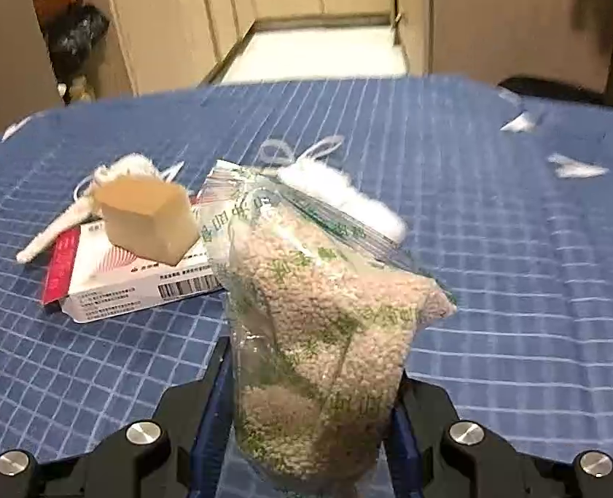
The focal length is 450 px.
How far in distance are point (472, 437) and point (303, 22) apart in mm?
2641

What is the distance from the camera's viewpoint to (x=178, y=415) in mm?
86

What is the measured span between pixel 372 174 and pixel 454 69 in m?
0.874

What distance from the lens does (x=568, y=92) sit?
87.5cm

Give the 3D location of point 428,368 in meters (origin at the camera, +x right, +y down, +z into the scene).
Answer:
(0.052, 0.052, 0.184)

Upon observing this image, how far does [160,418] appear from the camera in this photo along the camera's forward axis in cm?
8.5

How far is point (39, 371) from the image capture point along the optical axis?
0.643 feet

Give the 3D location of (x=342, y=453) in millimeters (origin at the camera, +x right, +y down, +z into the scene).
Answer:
(8, 46, 93)

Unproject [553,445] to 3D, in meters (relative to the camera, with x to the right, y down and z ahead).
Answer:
(0.099, 0.080, 0.148)

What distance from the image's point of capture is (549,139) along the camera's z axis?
41.9cm

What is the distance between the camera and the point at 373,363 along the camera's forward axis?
0.088 meters

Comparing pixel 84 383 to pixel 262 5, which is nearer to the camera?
pixel 84 383

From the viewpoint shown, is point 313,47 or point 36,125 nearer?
point 36,125

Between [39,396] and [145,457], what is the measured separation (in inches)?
6.22

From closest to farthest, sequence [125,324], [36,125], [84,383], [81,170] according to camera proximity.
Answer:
[84,383] < [125,324] < [81,170] < [36,125]

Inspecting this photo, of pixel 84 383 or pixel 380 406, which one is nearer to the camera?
pixel 380 406

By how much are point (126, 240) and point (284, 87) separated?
0.257 m

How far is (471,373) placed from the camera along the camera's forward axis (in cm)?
17.9

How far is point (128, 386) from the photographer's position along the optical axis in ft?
0.621

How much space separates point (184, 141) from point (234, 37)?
6.231 ft

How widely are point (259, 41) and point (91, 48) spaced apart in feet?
4.793

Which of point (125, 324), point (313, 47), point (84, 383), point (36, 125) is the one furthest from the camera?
point (313, 47)

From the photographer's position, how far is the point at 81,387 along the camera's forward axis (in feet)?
0.622
